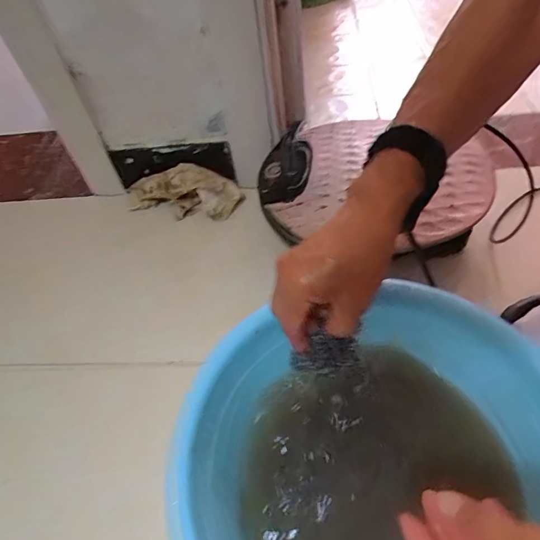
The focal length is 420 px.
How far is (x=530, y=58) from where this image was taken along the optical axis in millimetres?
324

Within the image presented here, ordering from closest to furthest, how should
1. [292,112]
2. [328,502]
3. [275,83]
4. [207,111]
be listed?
[328,502] < [207,111] < [275,83] < [292,112]

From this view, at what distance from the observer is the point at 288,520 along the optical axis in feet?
1.265

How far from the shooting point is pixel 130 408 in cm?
51.9

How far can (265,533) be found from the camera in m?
0.379

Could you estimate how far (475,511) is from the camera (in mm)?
254

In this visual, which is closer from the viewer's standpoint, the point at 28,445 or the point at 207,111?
the point at 28,445

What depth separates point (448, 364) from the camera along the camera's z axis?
1.367 ft

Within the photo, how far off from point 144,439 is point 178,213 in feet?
1.140

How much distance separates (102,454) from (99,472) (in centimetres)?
2.0

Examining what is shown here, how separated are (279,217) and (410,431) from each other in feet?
0.960

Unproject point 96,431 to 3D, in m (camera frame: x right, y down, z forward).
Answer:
(-0.212, 0.197, 0.508)

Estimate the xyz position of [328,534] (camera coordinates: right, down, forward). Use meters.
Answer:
(0.053, 0.241, 0.379)

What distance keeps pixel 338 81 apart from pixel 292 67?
0.282m

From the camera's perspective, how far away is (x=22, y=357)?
1.868ft

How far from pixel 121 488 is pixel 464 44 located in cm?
54.3

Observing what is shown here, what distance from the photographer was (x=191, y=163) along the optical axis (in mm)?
669

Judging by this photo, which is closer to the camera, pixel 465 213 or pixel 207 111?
pixel 465 213

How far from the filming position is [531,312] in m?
0.500

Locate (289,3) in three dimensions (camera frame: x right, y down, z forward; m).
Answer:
(0.030, -0.415, 0.647)

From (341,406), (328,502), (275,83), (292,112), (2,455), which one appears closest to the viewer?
(328,502)

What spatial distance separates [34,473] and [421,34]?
129.7 cm
